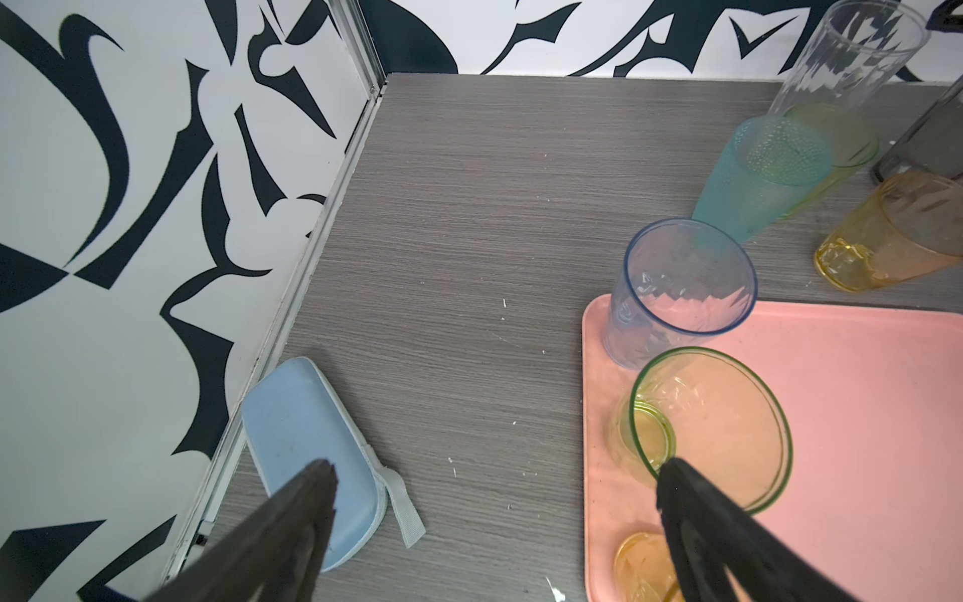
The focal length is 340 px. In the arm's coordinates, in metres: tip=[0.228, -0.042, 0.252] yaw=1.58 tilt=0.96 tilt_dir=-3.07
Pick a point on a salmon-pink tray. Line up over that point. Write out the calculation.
Salmon-pink tray: pixel (860, 370)
Where the gripper would land: (512, 482)
Gap right in the picture ~ 0.337 m
Gap up in the picture ~ 0.085 m
Picture right, in the arm's axes = (cos(yaw), sin(yaw)) = (cos(1.58), sin(1.58)) = (-0.009, 1.000)
Picture up, in the arm's axes = (-sin(yaw), cos(yaw)) = (-1.000, -0.009)
Move = gap right * picture right + gap up * picture up = 0.337 * (-0.009, 1.000) + 0.085 * (-1.000, -0.009) = (-0.088, 0.336) m
Target = tip + move = (0.228, -0.042) + (-0.088, 0.336) = (0.140, 0.294) m
Length of the move = sqrt((-0.088)**2 + 0.336**2) = 0.347 m
Already lined up (within 0.02 m)? 0.347 >= 0.02, so no
